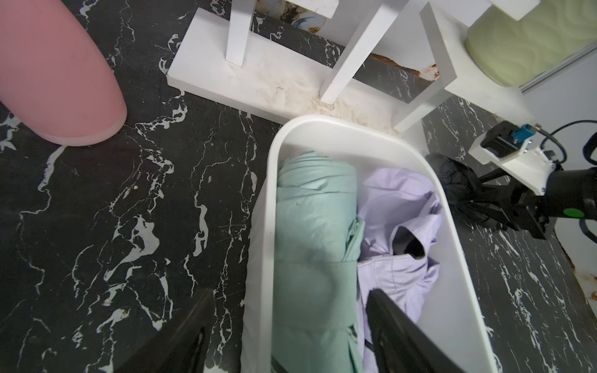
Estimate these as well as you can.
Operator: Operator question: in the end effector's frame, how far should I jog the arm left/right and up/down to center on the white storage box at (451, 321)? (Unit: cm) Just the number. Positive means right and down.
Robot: [12.1, 7.3]
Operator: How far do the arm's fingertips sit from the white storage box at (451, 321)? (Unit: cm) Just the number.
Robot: 14.5
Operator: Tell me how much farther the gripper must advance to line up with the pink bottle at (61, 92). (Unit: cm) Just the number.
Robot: 11.2
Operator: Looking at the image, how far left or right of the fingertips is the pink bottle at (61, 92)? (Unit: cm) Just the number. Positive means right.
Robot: -18.1
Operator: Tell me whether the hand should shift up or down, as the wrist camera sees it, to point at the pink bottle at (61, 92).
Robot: up
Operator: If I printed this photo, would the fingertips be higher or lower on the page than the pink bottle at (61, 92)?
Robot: lower
